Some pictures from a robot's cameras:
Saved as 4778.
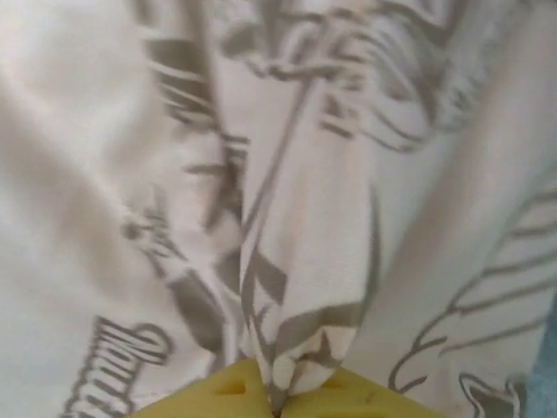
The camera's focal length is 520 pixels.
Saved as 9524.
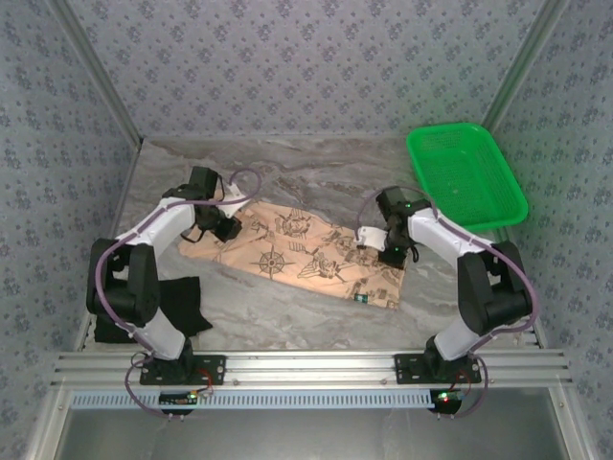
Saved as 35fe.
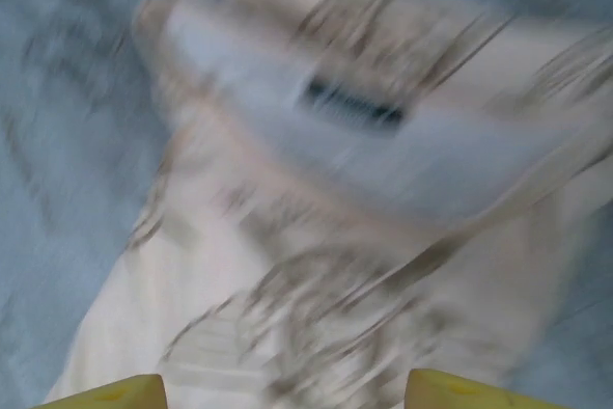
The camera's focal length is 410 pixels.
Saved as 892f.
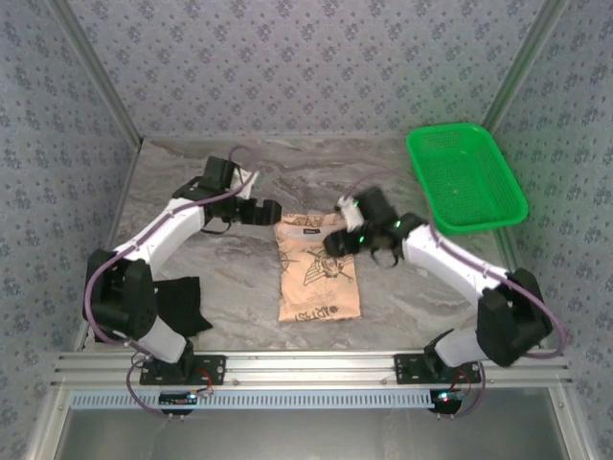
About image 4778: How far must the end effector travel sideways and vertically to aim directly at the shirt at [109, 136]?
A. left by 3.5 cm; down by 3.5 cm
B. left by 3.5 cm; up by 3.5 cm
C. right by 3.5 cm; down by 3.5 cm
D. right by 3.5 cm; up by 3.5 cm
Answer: B. left by 3.5 cm; up by 3.5 cm
